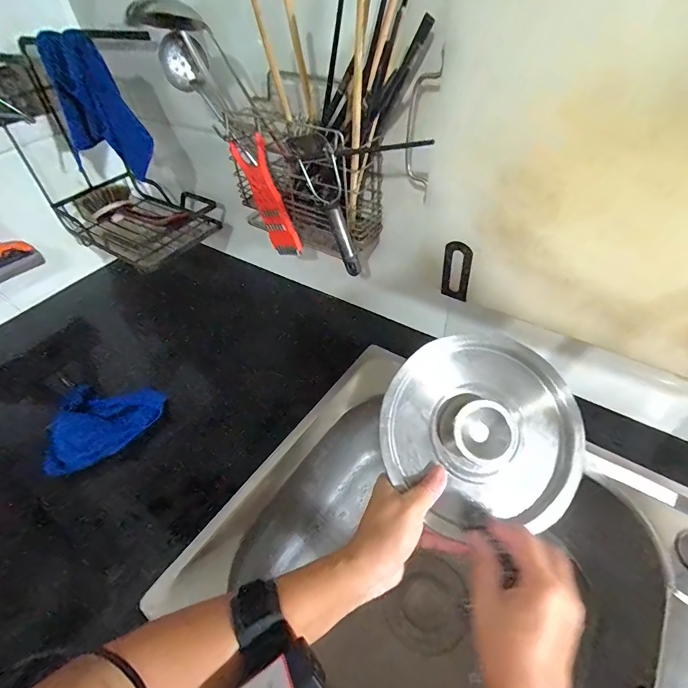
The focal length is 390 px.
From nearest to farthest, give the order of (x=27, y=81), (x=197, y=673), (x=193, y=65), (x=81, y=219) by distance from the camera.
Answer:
(x=197, y=673) → (x=193, y=65) → (x=27, y=81) → (x=81, y=219)

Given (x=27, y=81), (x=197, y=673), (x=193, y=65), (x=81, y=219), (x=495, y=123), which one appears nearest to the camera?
(x=197, y=673)

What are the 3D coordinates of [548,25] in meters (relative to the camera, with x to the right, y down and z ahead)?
(0.154, -0.239, 0.297)

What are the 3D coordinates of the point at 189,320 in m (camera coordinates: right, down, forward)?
(-0.310, -0.047, 0.791)

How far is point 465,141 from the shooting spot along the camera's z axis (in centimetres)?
36.0

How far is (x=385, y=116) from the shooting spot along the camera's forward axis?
1.288 feet

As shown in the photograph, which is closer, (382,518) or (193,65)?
(382,518)

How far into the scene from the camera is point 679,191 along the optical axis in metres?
0.29

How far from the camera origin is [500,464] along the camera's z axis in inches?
15.14

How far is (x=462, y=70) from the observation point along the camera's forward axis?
0.34 m

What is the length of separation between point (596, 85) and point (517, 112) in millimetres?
56

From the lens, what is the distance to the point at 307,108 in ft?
1.36

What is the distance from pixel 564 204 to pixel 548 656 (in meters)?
0.34

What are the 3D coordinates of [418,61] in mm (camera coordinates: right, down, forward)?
(68, -256, 358)

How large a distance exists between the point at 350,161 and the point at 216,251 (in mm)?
388

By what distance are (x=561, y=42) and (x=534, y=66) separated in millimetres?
21

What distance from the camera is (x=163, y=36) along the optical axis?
0.43 metres

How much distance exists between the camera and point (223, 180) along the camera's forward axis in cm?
72.7

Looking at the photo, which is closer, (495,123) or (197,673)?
(197,673)

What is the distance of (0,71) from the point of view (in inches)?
21.22

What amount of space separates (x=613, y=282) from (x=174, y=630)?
465 mm

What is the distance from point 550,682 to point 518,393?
22.4 centimetres
